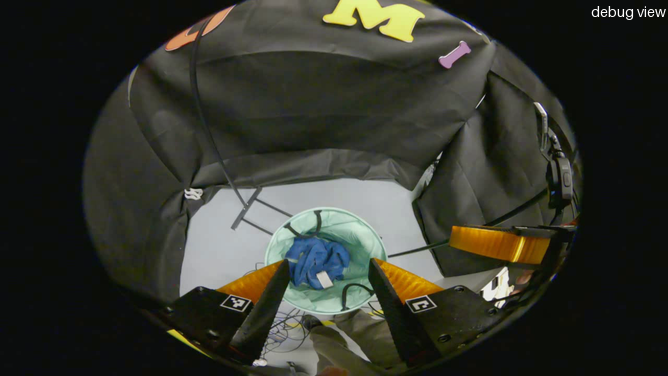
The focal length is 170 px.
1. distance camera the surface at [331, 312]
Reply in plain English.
That's 29.5 cm.
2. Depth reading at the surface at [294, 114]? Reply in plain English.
It's about 60.3 cm away.
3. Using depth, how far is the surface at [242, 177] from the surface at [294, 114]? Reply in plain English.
My estimate is 57.1 cm.
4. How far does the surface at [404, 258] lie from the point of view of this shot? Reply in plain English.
Approximately 89.2 cm.
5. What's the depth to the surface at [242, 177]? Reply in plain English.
It's 91.6 cm away.
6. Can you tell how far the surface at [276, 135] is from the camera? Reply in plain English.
68.8 cm or so.
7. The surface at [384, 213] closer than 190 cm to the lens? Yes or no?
yes
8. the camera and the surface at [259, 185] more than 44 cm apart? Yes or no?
yes
